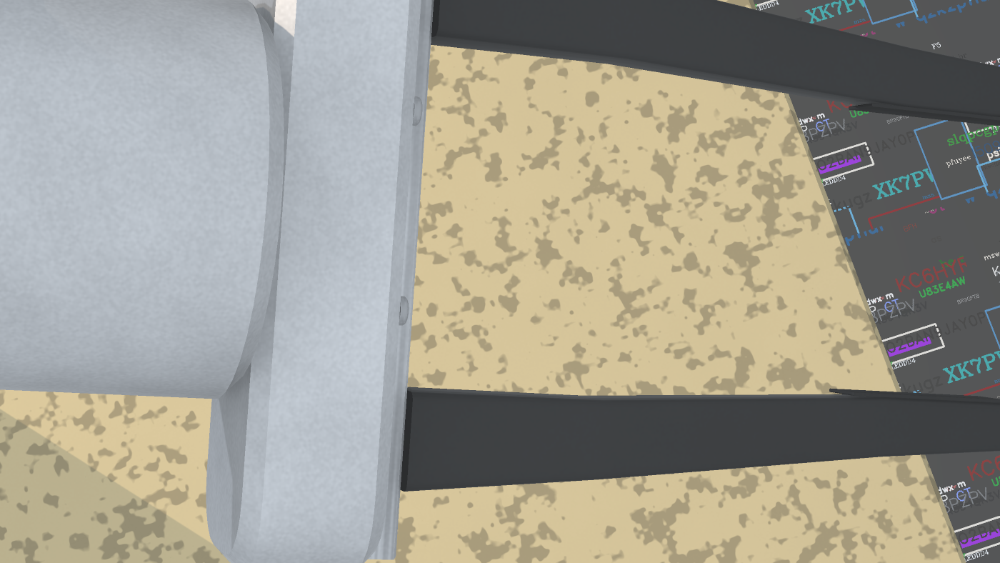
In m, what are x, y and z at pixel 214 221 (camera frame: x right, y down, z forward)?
(-0.044, -0.009, 0.278)

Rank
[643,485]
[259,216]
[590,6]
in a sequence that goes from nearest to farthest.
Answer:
1. [259,216]
2. [590,6]
3. [643,485]

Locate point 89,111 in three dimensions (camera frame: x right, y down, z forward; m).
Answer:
(-0.062, -0.025, 0.273)

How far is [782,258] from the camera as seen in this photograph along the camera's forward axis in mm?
597

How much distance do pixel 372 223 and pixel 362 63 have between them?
0.026m

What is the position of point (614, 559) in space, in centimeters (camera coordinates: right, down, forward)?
(3.6, 8.8, 57.5)

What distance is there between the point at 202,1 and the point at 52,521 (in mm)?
319

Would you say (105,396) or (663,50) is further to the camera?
(105,396)

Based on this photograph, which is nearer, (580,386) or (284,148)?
(284,148)

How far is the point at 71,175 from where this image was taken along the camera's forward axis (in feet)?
0.888

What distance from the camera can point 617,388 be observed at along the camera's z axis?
587 millimetres

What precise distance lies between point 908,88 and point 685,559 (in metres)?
0.257

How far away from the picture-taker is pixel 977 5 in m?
1.482

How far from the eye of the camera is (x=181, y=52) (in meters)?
0.283

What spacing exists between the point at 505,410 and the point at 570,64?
30.5 cm

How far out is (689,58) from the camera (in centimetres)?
33.5

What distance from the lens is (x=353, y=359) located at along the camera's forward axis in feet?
0.988

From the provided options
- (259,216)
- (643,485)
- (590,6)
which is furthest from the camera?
(643,485)

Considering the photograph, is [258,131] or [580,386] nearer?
[258,131]

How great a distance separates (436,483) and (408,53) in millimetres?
75

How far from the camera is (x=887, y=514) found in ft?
1.898

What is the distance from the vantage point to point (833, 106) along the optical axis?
1.461 m
